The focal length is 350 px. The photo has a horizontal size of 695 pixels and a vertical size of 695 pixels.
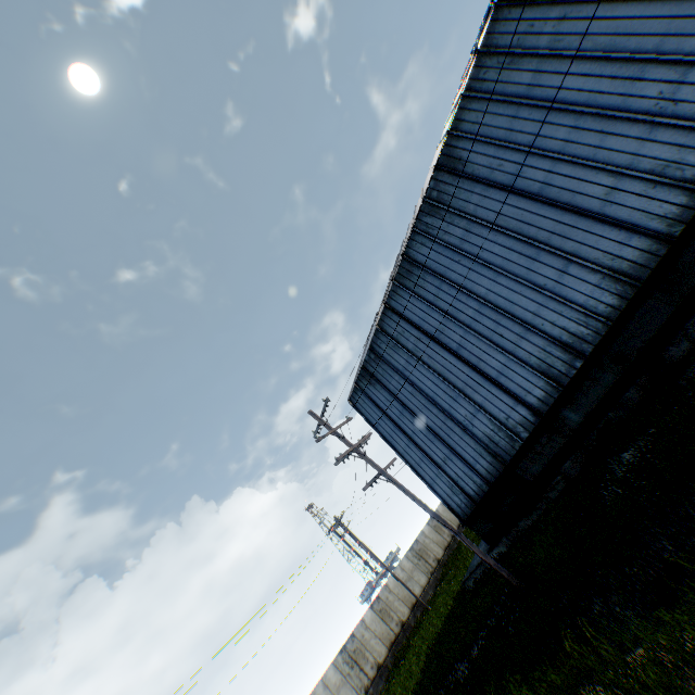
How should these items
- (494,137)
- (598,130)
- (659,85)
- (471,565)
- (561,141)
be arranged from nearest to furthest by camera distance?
1. (659,85)
2. (598,130)
3. (561,141)
4. (494,137)
5. (471,565)

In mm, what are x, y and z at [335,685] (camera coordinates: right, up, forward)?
(-862, -23347, 23984)

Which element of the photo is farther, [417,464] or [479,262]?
[417,464]

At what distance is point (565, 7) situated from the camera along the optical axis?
466 inches

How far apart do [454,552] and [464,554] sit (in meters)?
9.33

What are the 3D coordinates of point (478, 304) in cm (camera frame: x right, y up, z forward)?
(582, 191, 1546)

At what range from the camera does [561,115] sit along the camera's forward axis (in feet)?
40.2

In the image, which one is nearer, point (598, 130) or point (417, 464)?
point (598, 130)

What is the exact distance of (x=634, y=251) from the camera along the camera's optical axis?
11219 millimetres

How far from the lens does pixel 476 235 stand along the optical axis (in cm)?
1516

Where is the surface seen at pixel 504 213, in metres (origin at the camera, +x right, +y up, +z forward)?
(6.39, 5.46, 14.15)

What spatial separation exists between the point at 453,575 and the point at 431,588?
717 centimetres

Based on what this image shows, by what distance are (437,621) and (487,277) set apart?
18293 mm

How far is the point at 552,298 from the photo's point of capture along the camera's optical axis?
1320 centimetres

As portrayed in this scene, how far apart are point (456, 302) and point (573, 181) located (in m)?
6.18

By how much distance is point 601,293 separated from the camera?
39.4 feet

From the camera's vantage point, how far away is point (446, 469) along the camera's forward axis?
17.8 meters

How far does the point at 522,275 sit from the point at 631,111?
226 inches

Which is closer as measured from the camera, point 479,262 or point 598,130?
point 598,130

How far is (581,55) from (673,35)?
2355 millimetres

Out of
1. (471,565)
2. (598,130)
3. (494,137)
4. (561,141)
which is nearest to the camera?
(598,130)

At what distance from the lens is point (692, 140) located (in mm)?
9969

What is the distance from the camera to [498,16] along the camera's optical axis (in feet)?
44.0
